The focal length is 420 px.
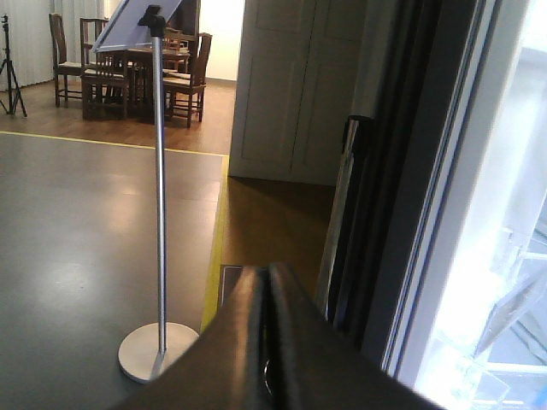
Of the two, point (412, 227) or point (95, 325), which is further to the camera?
point (95, 325)

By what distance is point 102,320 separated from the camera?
60.24 inches

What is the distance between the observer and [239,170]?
3.282 metres

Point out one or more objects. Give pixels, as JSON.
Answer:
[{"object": "table", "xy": [138, 69]}]

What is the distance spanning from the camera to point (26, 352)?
134.1 cm

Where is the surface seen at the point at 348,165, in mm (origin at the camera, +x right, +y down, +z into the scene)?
(235, -56, 1143)

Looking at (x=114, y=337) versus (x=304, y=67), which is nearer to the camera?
(x=114, y=337)

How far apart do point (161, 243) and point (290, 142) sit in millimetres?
2115

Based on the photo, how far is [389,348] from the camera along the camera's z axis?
56.8cm

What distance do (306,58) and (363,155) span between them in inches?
81.88

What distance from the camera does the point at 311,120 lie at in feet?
10.458

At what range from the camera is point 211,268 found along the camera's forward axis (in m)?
1.954

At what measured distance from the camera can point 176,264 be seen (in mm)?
1956

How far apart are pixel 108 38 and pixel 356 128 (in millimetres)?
640

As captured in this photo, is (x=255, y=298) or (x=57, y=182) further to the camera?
(x=57, y=182)

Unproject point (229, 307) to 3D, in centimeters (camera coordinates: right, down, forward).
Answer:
(-0.7, 2.6, 9.2)

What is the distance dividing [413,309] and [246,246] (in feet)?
5.492

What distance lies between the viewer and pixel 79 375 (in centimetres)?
128.8
